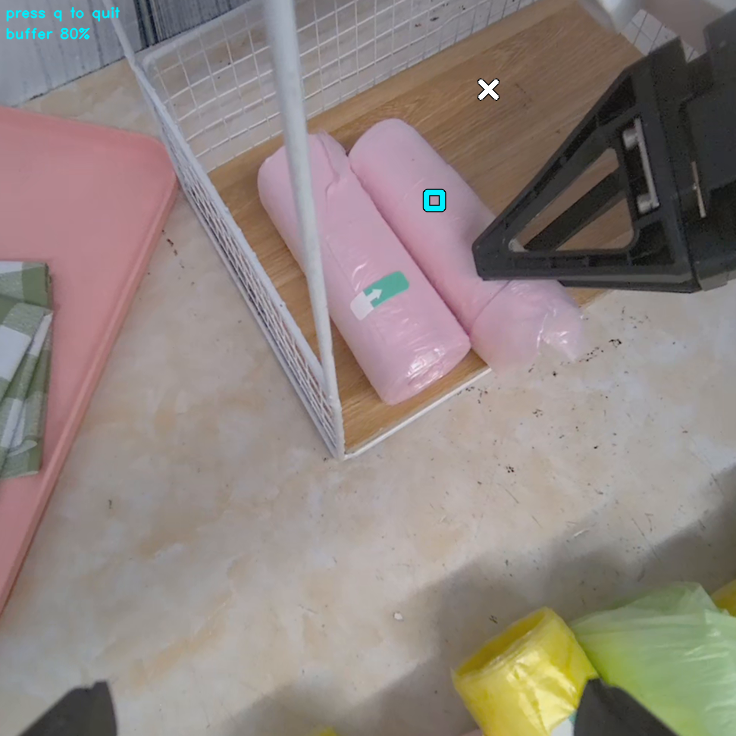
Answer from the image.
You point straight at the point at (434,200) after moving 0.052 m right and 0.063 m up.
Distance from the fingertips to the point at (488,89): 0.352 m.
